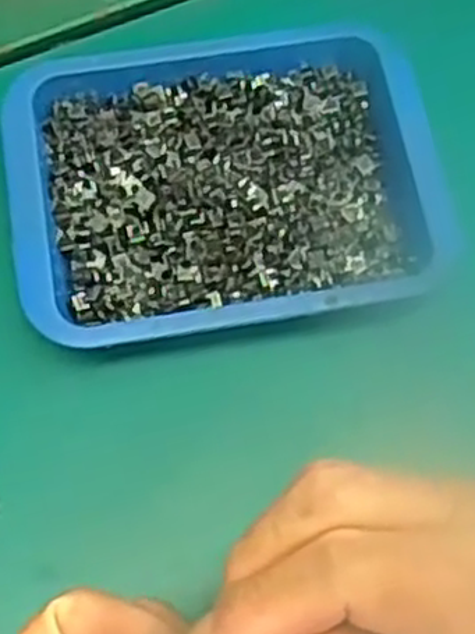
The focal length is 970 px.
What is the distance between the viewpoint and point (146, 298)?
1.147 ft

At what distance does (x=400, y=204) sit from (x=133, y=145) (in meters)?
0.103

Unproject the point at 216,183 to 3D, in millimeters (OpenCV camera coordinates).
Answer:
(-8, -50, 360)

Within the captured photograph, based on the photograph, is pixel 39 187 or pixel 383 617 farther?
pixel 39 187

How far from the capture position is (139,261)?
35.2 centimetres

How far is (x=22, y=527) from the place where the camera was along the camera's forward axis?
0.327 m

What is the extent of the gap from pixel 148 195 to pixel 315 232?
64 mm

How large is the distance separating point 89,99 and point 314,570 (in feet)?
0.764

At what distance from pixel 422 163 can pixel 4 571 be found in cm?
20.9

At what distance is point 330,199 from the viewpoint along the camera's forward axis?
1.200 feet

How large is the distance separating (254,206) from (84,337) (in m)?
0.080

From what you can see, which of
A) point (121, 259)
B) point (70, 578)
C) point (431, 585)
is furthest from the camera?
point (121, 259)

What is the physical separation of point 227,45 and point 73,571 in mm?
211

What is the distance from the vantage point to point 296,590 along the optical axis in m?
0.206

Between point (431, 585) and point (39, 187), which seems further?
point (39, 187)

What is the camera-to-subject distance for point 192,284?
0.350 meters

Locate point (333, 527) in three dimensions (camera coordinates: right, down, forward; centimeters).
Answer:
(2.1, 4.6, 21.0)

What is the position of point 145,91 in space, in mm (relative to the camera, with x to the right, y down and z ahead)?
(-36, -88, 378)

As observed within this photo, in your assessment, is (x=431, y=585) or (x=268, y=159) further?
(x=268, y=159)

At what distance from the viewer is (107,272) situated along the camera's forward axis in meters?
0.352

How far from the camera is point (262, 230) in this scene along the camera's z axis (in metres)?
0.356

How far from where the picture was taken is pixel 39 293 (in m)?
0.336

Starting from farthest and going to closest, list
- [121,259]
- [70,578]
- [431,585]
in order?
1. [121,259]
2. [70,578]
3. [431,585]
